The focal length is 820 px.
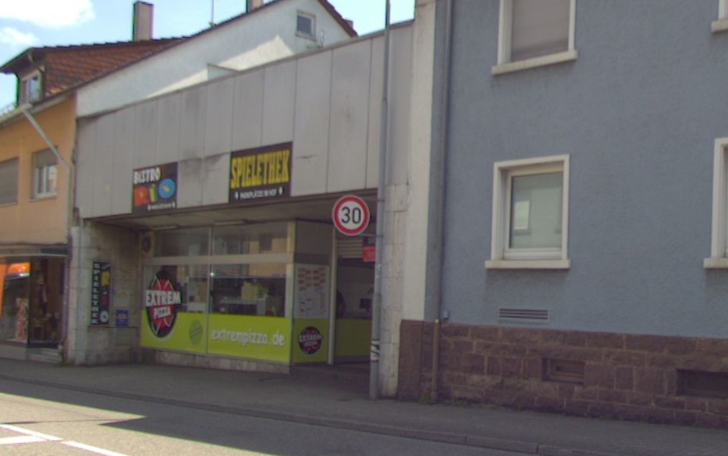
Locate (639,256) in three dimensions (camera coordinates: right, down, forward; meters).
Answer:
(3.39, 0.32, 9.69)

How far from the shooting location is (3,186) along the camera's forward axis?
1062 inches

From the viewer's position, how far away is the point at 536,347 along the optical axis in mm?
10687

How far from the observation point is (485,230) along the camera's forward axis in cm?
1159

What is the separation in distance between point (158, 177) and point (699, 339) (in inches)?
527

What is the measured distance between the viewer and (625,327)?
9765mm

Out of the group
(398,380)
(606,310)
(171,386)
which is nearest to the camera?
(606,310)

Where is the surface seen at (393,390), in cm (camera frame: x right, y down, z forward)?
(47, 245, 1264)

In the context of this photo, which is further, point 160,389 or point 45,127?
point 45,127

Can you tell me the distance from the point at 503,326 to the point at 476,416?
4.40 feet

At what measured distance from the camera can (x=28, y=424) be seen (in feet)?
37.2

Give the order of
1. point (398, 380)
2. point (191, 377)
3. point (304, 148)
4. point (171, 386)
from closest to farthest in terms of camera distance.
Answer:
point (398, 380), point (304, 148), point (171, 386), point (191, 377)

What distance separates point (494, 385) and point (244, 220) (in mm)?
8850

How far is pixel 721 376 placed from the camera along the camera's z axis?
892 centimetres

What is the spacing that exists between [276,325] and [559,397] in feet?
28.0

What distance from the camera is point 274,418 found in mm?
11690

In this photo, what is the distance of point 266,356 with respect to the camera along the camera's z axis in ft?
58.5

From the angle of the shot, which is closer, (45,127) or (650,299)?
(650,299)

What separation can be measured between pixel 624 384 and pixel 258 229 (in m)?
11.8

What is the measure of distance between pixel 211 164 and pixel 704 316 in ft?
36.4

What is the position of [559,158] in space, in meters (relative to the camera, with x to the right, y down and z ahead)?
(2.59, -0.90, 10.72)

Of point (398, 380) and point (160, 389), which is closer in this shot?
point (398, 380)

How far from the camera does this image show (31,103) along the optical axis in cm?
2307
